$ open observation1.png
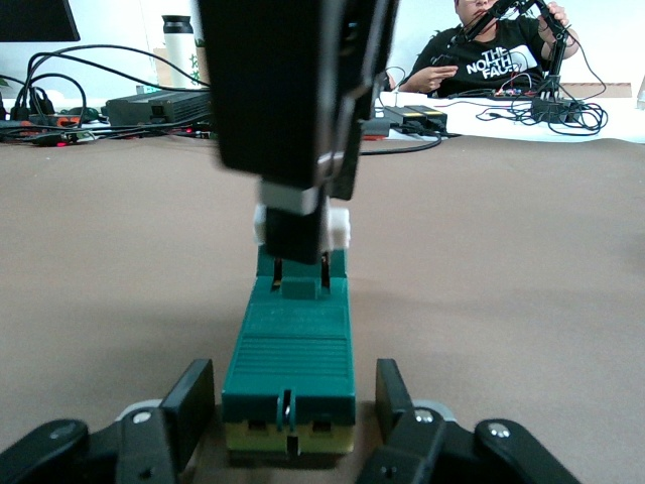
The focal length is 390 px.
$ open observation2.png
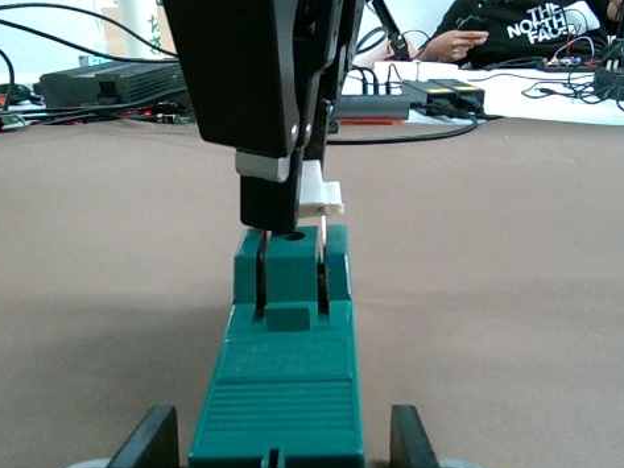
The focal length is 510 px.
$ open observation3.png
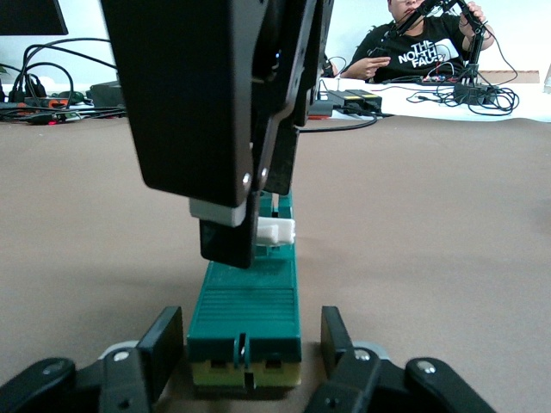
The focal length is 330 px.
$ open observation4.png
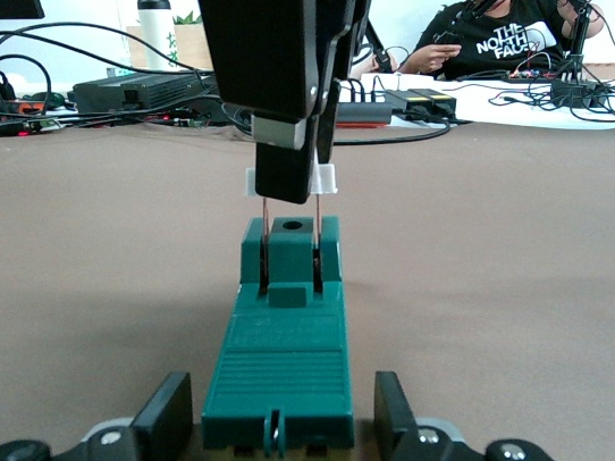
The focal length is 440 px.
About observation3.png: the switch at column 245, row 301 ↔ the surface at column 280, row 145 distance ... 3 in
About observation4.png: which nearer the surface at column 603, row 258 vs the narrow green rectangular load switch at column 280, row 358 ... The narrow green rectangular load switch at column 280, row 358
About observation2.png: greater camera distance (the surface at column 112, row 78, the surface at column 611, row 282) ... The surface at column 112, row 78
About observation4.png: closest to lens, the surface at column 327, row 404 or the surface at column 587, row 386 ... The surface at column 327, row 404
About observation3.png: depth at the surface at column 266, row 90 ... 4 in
